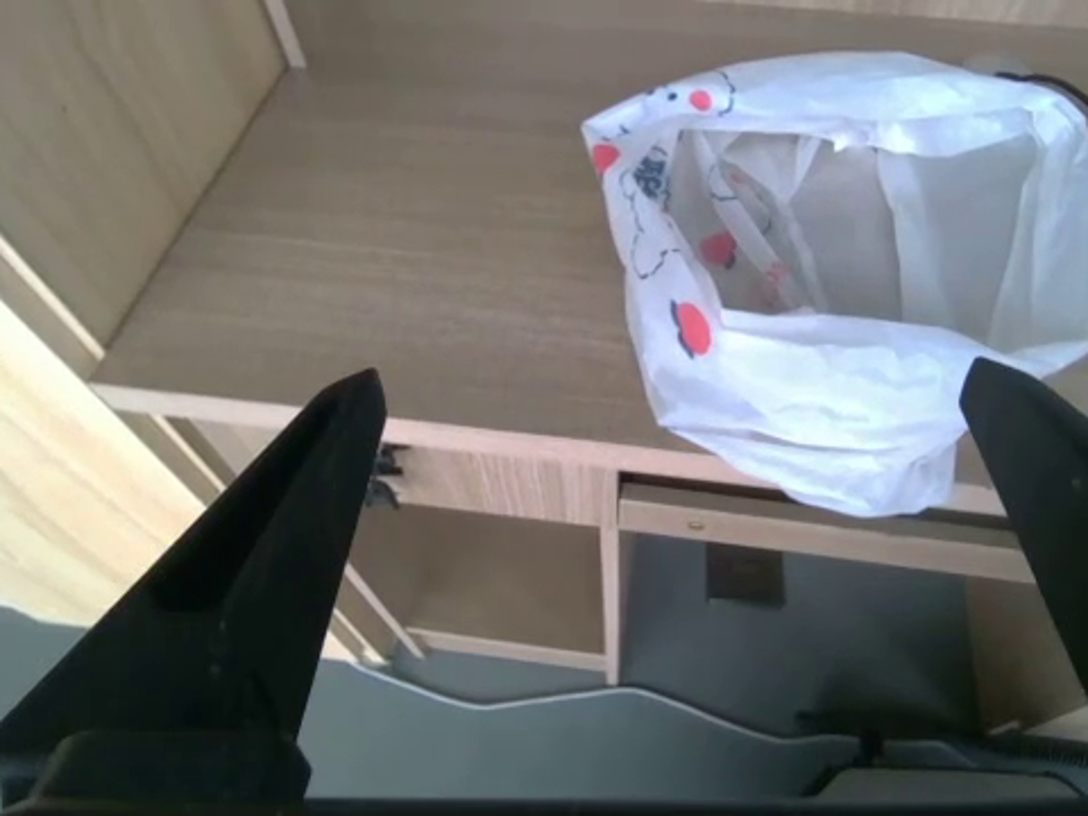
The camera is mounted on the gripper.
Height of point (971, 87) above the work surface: 0.097 metres
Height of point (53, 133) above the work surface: 0.102 metres
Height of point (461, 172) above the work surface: 0.000 metres
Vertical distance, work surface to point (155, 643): 0.285 metres
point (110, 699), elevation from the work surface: 0.287 metres
